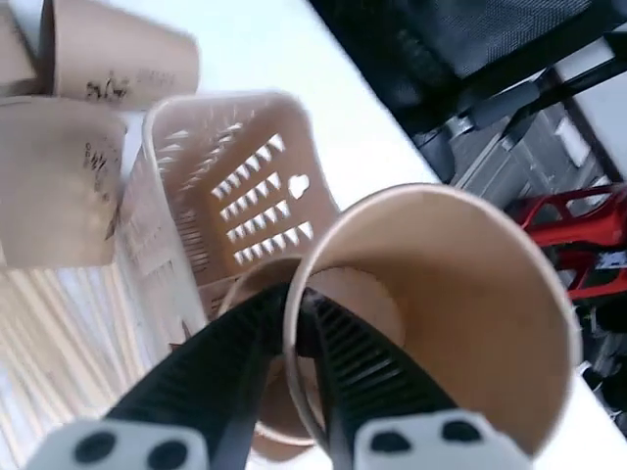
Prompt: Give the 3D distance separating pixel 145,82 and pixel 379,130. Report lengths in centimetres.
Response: 23.3

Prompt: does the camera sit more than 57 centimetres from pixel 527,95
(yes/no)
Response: Yes.

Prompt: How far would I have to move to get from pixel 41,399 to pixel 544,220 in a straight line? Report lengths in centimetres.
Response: 164.2

